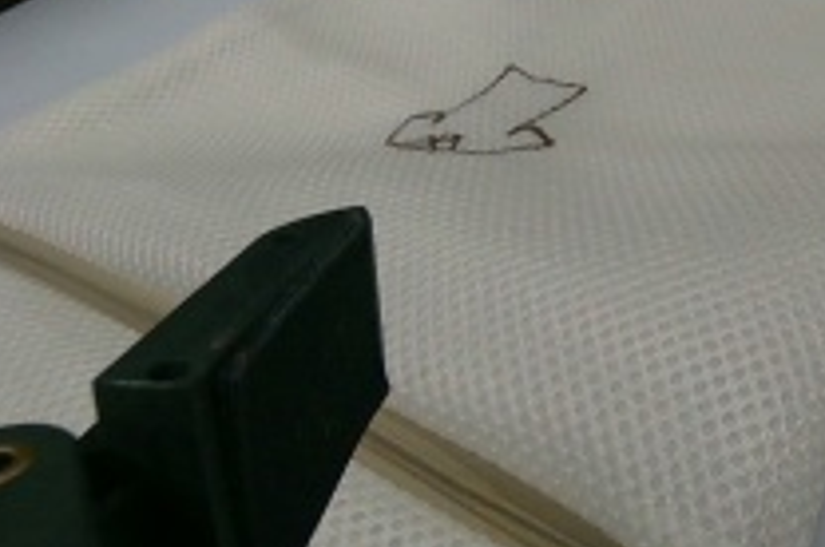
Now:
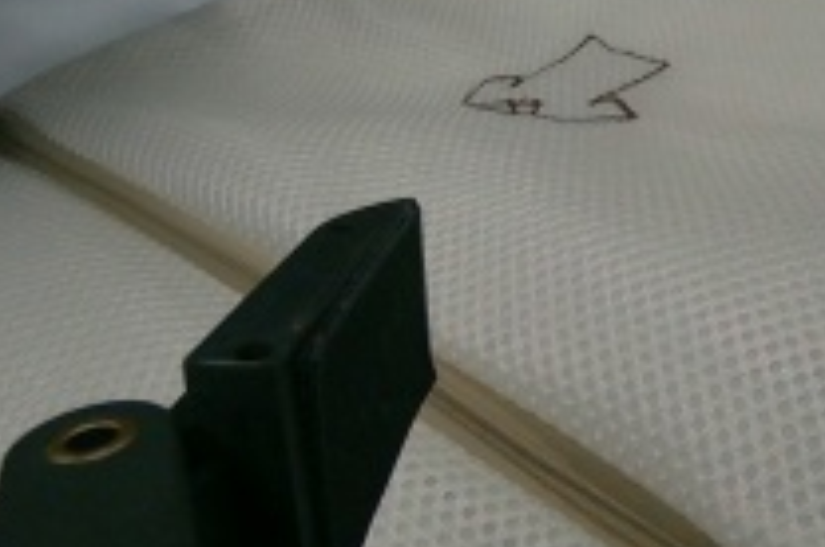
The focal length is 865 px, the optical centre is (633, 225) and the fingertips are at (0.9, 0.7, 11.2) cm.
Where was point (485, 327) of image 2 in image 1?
[404, 362]
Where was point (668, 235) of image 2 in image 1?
[577, 258]
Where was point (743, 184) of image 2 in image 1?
[653, 201]
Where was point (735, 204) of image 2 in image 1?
[644, 222]
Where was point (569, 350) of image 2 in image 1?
[483, 378]
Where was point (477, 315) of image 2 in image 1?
[396, 351]
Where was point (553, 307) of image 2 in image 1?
[467, 338]
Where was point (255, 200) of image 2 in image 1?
[180, 257]
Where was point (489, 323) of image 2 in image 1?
[408, 358]
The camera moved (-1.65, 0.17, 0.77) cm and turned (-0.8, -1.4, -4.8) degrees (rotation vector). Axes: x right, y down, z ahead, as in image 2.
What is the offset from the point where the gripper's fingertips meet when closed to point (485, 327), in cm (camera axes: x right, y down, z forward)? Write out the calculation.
In image 1: (404, 362)
Lens distortion: small
Corrected for the turn = (404, 362) rotated by (0.8, 1.4, 4.8) degrees = (417, 330)
Parallax in x = 417 - 485 = -68 px
Pixels from centre = 417 - 633 = -216 px
Depth = (focal length × move right - pixels from centre × move ahead) / parallax = (865 × (-1.65) - (-216) × 0.77) / (-68) = (-1427.25 - (-166.32)) / (-68) = -1260.93 / (-68) = 18.5 cm
Right of the camera = (x - centre x) × depth / focal length = (485 - 633) × 18.5 / 865 = -3.2 cm
Down from the camera = (y - centre y) × depth / focal length = (327 - 225) × 18.5 / 865 = 2.2 cm
Offset = (right, down, depth) - fingertips = (-3.2, 2.2, 18.5) - (0.9, 0.7, 11.2) = (-4.1, 1.5, 7.3) cm
Would closing now pinch that exact spot? no
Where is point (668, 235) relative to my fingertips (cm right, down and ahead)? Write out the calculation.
In image 1: (577, 258)
Lens distortion: small
Corrected for the turn = (577, 258) rotated by (0.8, 1.4, 4.8) degrees = (596, 242)
Parallax in x = 596 - 668 = -72 px
Pixels from centre = 596 - 633 = -37 px
Depth = (focal length × move right - pixels from centre × move ahead) / parallax = (865 × (-1.65) - (-37) × 0.77) / (-72) = (-1427.25 - (-28.49)) / (-72) = -1398.76 / (-72) = 19.4 cm
Right of the camera = (x - centre x) × depth / focal length = (668 - 633) × 19.4 / 865 = 0.8 cm
Down from the camera = (y - centre y) × depth / focal length = (235 - 225) × 19.4 / 865 = 0.2 cm
Offset = (right, down, depth) - fingertips = (0.8, 0.2, 19.4) - (0.9, 0.7, 11.2) = (-0.1, -0.5, 8.2) cm
Would closing now pinch that exact spot? no
